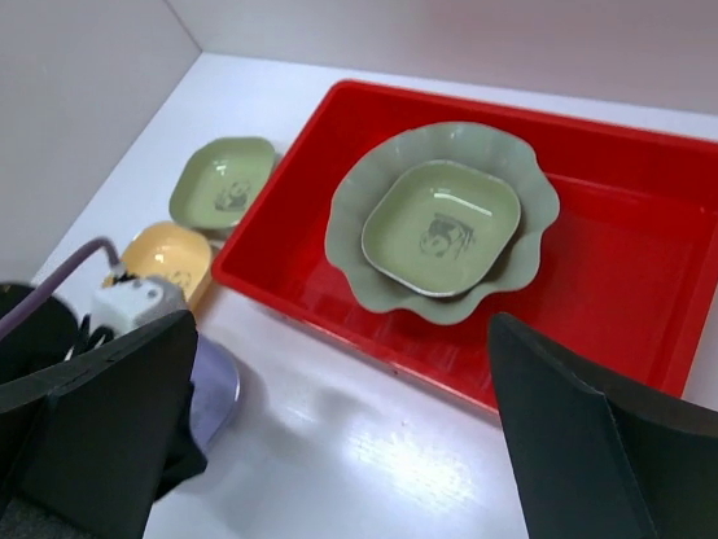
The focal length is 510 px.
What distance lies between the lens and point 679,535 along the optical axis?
0.208 ft

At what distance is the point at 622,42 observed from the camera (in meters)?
0.50

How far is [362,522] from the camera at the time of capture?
45.2 cm

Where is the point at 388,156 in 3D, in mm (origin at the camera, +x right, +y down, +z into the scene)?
(32, -124, 554)

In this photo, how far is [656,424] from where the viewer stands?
0.227 feet

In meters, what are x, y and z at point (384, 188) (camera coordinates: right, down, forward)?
(0.027, -0.089, 0.555)

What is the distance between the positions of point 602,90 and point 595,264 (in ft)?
0.70

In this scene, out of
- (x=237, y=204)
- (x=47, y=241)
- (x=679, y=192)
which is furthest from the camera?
(x=47, y=241)

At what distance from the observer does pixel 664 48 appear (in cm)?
48.3

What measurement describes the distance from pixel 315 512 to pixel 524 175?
374 mm

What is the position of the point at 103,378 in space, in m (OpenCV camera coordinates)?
(-0.049, 0.021, 0.096)

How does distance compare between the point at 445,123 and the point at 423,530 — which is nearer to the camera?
the point at 423,530

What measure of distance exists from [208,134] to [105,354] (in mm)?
727

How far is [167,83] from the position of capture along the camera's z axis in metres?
0.85

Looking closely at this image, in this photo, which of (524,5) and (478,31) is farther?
(478,31)

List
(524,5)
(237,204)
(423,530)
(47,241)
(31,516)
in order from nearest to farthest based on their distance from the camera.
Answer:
(31,516) → (423,530) → (524,5) → (237,204) → (47,241)

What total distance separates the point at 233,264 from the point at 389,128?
10.11 inches

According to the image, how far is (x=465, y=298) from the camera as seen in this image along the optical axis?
464 millimetres

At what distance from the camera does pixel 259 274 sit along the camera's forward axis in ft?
1.92

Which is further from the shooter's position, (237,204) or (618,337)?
(237,204)

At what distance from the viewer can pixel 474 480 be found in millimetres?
439

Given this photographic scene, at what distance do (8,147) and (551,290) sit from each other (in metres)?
0.71

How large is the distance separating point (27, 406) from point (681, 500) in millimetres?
91
